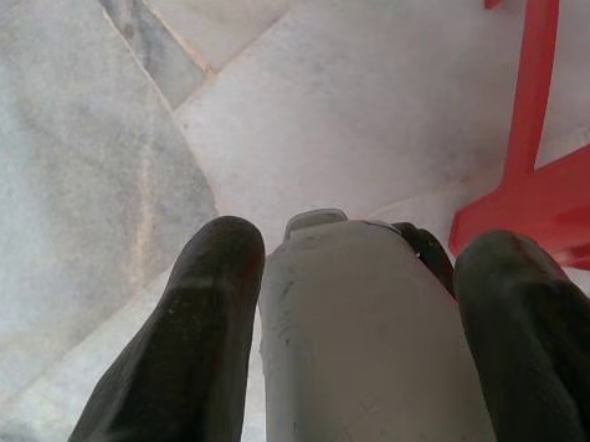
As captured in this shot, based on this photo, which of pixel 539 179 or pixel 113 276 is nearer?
pixel 539 179

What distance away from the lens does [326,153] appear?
54.3 cm

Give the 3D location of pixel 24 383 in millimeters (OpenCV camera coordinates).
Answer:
(-283, 170, 534)

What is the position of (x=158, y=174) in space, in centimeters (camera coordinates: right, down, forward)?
(-15.0, -5.2, 56.3)

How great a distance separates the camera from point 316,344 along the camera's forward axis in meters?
0.12

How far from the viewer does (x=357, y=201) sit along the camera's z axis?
54.5 centimetres

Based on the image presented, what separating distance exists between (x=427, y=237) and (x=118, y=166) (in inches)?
17.52

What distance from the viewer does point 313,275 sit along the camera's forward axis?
153mm

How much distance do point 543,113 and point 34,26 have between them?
1.768ft

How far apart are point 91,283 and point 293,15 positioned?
14.39 inches

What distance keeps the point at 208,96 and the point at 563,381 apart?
0.53m

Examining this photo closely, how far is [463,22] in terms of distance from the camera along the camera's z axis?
1.778ft

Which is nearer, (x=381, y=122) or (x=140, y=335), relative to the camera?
(x=140, y=335)

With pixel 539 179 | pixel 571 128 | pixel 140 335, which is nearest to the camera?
pixel 140 335

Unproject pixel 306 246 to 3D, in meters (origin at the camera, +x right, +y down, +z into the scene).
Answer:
(0.004, 0.009, 0.176)

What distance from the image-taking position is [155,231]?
1.817 feet

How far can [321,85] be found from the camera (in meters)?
0.55

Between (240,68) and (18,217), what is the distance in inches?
11.50

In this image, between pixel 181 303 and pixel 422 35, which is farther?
pixel 422 35

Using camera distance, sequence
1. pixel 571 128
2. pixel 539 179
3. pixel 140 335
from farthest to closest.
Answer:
pixel 571 128, pixel 539 179, pixel 140 335

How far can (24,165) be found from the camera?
0.56 metres

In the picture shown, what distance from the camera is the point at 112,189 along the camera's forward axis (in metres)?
0.56

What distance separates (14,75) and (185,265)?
1.940 ft
